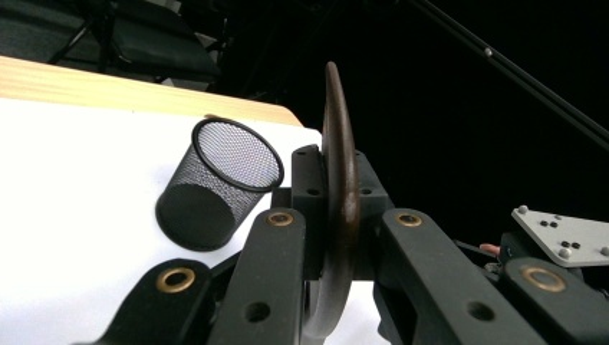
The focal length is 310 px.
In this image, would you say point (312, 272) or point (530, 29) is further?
point (530, 29)

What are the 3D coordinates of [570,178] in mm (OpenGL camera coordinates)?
(793, -19, -920)

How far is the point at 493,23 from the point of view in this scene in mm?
1038

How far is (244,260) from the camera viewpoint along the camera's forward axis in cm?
6.3

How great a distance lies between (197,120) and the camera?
446 mm

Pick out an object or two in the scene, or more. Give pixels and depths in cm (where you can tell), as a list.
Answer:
- comb (342, 187): 8.0 cm
- mesh cup (219, 184)

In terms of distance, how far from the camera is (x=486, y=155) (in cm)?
106.6

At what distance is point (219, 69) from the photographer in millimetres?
1150

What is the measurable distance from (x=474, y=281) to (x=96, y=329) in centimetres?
24.5

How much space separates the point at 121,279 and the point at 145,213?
0.069 metres

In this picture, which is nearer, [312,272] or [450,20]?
[312,272]

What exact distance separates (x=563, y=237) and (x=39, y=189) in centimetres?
39.6

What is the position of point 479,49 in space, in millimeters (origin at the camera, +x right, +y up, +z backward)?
(592, 417, -1050)

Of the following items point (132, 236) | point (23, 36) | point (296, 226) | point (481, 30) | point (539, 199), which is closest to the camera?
point (296, 226)

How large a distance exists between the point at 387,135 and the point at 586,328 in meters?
1.300

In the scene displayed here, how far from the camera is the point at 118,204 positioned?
0.281 meters

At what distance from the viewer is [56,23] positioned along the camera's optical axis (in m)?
1.423

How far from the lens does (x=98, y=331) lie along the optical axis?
8.22 inches
